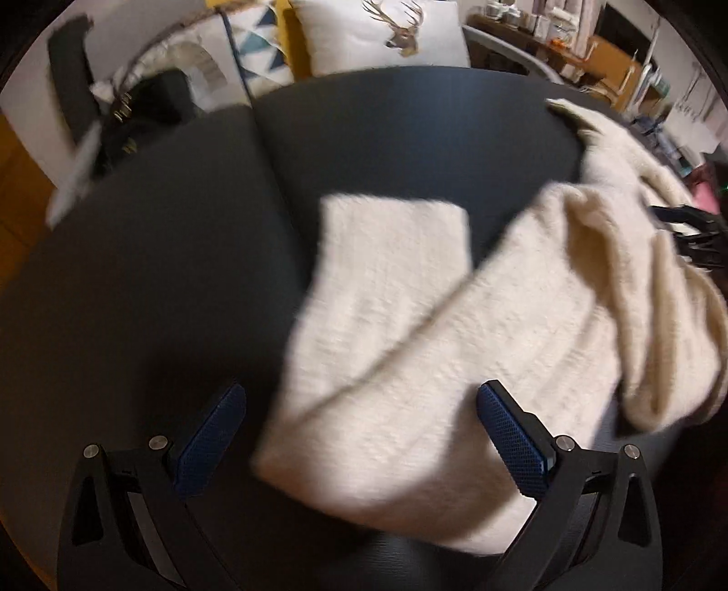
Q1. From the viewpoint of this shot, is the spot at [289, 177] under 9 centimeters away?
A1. No

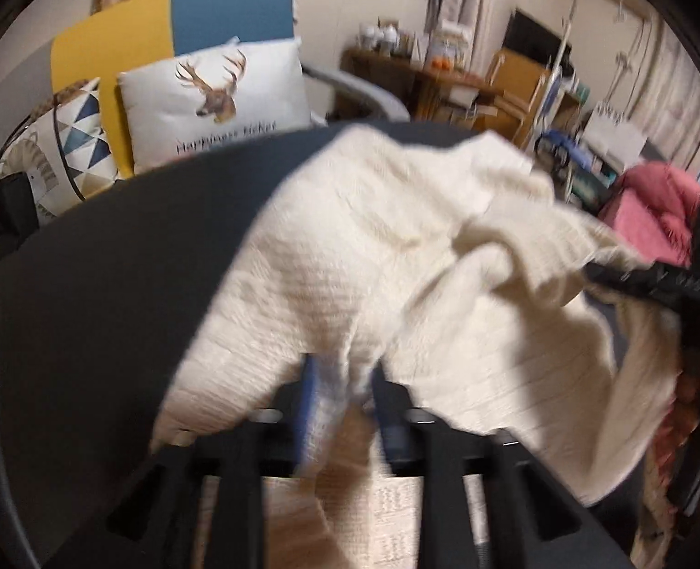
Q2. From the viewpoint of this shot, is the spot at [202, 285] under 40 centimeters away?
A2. Yes

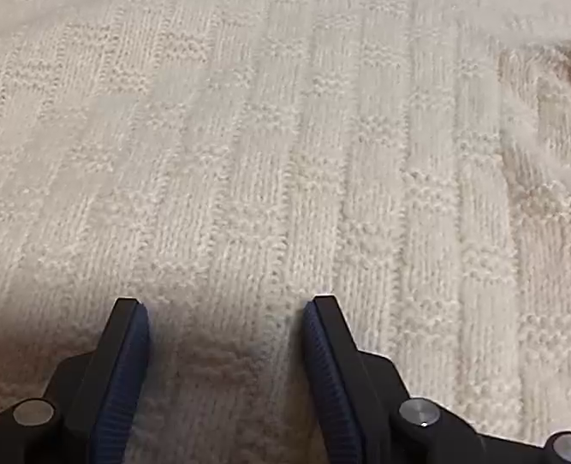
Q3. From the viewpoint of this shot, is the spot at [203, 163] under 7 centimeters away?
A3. No

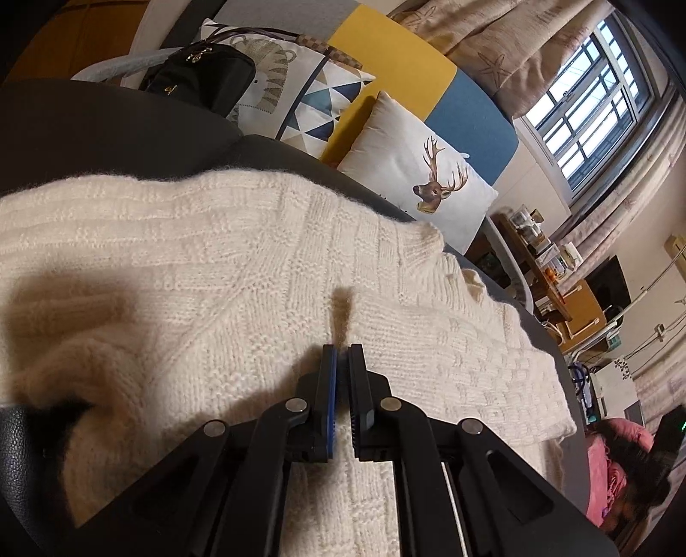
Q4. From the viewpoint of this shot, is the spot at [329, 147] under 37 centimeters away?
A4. No

